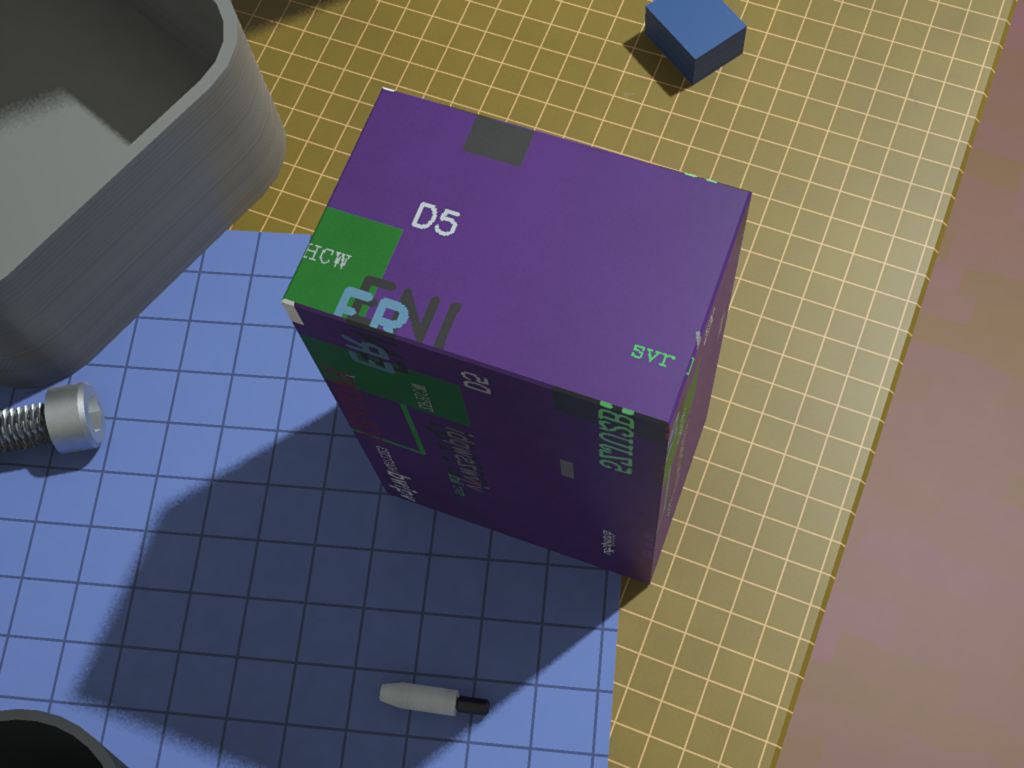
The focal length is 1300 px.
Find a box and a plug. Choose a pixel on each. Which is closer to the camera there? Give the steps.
Box: at (521, 325), depth: about 30.8 cm
Plug: at (432, 699), depth: about 43.2 cm
Depths: 30.8 < 43.2
Answer: box
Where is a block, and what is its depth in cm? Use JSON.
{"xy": [695, 34], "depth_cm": 51.0}
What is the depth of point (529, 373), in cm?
30.4
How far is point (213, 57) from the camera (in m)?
0.52
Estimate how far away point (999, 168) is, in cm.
129.1
